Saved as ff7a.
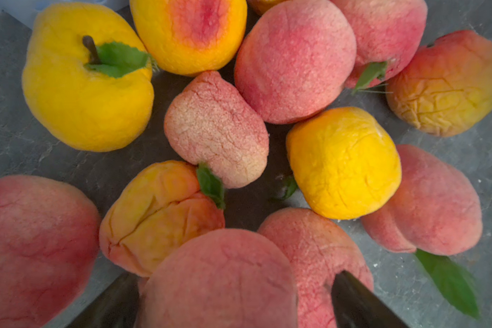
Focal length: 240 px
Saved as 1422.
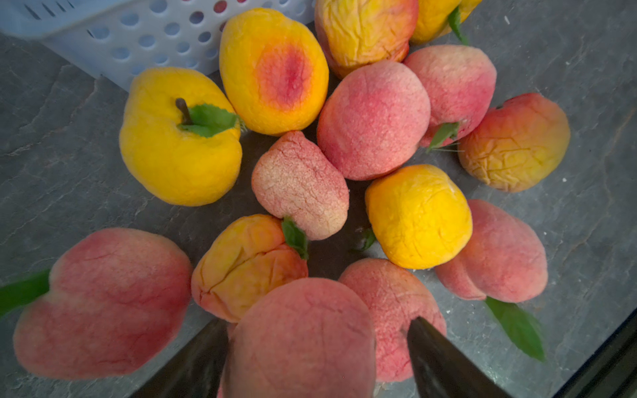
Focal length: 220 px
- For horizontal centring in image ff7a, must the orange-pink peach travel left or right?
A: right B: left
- B
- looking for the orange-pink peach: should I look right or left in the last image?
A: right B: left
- A
